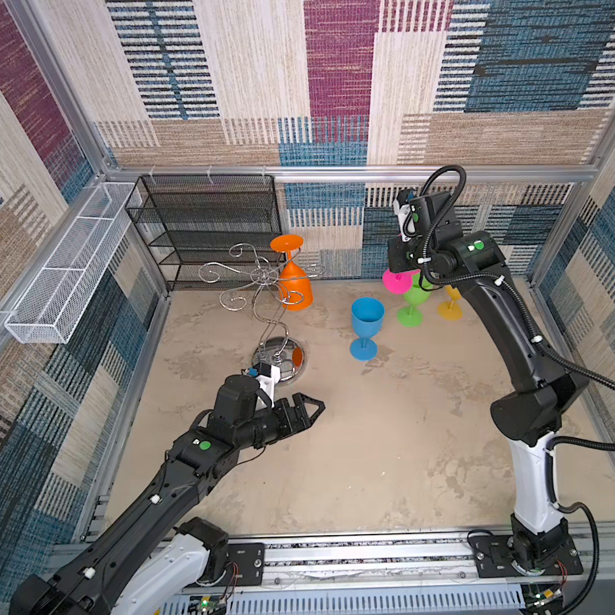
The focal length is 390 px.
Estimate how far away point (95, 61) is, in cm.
78.0
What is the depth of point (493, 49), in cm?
78.6
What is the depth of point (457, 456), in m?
0.887
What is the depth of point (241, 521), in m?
0.801
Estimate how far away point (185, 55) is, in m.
0.776
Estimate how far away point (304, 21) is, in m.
0.733
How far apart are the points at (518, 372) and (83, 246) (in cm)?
87.6
